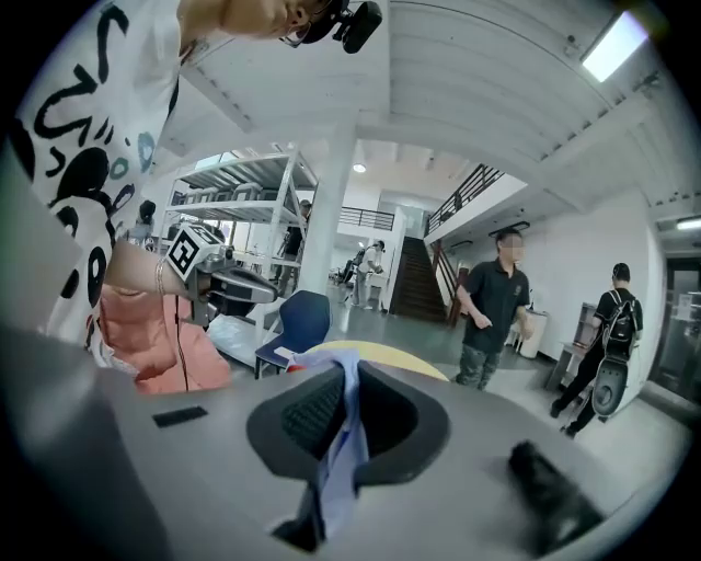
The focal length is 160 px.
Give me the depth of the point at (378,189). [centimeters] 704.5 cm
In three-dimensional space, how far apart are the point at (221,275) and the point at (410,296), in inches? 161.3 in
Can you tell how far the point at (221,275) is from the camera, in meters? 0.240 m
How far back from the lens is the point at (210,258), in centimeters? 23.3 cm
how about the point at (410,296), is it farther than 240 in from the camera nope
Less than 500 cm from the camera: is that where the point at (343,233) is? nope
